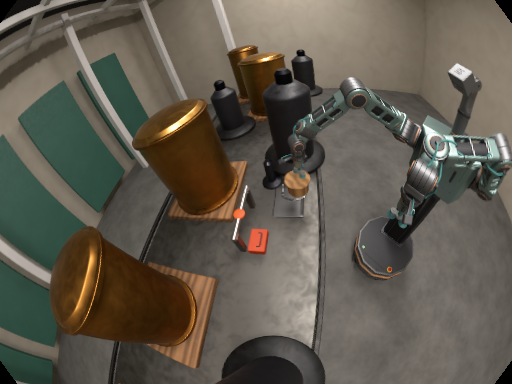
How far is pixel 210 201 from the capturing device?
3.517 feet

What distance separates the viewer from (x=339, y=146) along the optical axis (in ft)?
8.17

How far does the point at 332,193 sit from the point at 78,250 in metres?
2.19

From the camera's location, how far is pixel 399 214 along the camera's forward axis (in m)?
0.43

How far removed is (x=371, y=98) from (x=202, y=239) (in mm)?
1102

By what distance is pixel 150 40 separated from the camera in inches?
129.23

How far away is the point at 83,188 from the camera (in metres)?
2.27

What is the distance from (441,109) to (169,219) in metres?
5.58

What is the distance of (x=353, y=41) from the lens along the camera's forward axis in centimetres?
283.6

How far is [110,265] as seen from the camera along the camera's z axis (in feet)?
1.30

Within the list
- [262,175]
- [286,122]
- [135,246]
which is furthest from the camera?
[135,246]

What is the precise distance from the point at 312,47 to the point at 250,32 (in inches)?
58.52

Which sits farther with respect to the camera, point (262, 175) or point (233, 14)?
point (233, 14)

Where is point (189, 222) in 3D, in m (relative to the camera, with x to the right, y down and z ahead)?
(-0.443, 0.203, 1.166)

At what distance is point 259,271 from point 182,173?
623 millimetres

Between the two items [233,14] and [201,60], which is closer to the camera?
[233,14]

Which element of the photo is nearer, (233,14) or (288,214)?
(288,214)

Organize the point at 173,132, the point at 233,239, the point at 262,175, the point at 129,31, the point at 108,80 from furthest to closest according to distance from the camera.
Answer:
the point at 129,31 > the point at 108,80 > the point at 262,175 > the point at 233,239 > the point at 173,132

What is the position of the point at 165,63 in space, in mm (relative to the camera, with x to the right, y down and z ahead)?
(-2096, -2976, 3189)

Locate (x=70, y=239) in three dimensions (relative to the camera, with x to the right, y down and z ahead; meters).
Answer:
(-0.651, 0.167, 0.397)

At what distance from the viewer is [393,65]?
2.93m

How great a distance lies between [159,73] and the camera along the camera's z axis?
4.15 m

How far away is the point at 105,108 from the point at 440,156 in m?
3.96
